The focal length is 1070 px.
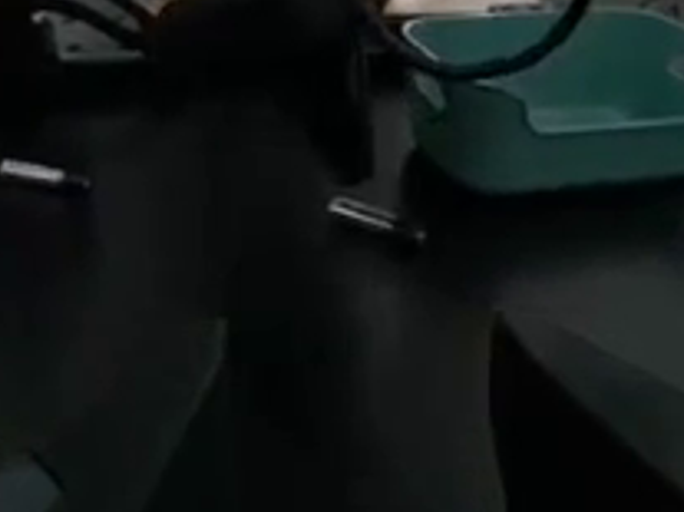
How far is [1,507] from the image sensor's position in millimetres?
66

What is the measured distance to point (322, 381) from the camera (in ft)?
1.25

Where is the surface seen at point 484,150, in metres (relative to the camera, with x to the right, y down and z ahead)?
(0.064, -0.049, 0.502)

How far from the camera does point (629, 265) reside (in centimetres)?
47.2

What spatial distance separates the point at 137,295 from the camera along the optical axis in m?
0.42

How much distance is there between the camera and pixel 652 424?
81mm

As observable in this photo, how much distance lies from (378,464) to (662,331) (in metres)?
0.14

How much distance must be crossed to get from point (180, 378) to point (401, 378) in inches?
11.96

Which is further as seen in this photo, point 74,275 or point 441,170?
point 441,170

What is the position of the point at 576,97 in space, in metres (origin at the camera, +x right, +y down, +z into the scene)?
(0.128, -0.088, 0.602)

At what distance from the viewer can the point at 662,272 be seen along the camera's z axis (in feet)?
1.54

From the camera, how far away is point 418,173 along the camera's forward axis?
1.751 ft

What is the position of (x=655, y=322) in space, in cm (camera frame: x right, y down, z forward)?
(12.1, 2.5, 43.4)

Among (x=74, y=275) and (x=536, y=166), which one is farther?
(x=536, y=166)

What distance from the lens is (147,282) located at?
0.43 metres

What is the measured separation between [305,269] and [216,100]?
0.598 feet

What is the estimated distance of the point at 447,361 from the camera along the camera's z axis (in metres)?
0.40

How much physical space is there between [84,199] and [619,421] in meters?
0.42

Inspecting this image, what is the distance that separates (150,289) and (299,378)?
7.8cm

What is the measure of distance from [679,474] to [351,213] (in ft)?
1.36
